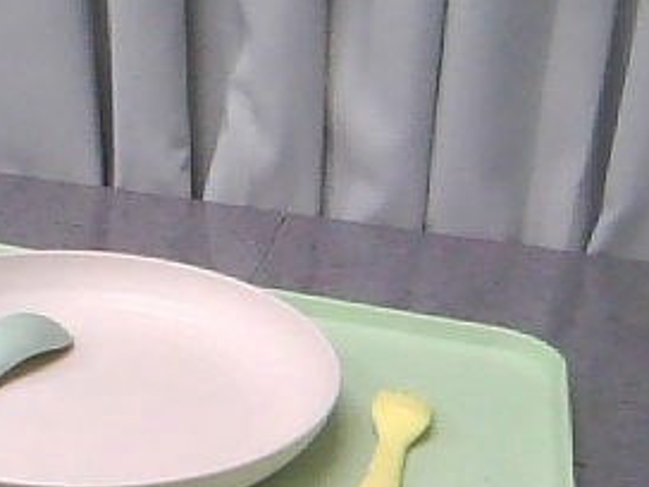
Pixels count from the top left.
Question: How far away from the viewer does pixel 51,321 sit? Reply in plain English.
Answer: Depth: 55.0 centimetres.

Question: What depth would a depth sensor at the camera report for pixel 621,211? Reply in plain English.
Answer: I'd say 78.1 centimetres.

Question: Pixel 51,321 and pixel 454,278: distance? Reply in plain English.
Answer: Somewhere around 27.0 centimetres.

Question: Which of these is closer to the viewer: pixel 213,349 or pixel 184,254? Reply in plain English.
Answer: It's pixel 213,349.

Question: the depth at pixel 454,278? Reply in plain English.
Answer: It's 72.3 centimetres away.

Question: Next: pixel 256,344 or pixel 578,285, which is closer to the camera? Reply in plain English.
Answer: Closer: pixel 256,344

